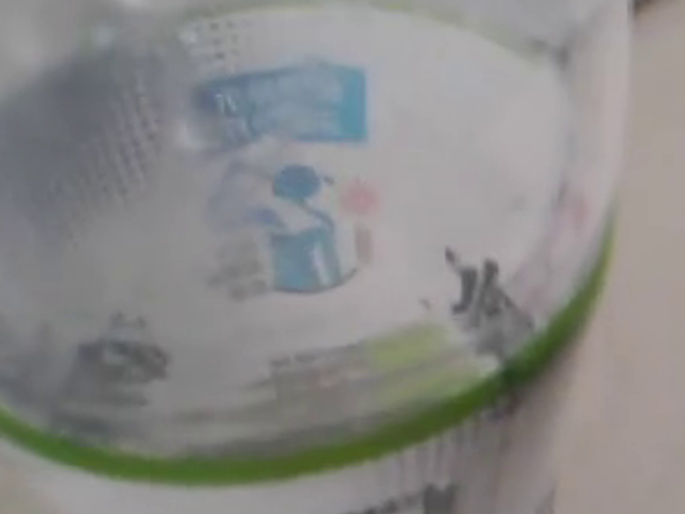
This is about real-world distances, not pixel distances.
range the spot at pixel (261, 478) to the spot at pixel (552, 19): 32.0 cm.
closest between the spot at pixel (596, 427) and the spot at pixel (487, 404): The spot at pixel (487, 404).
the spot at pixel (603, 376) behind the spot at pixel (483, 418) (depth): 17.9 cm.
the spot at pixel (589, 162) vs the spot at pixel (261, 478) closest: The spot at pixel (261, 478).
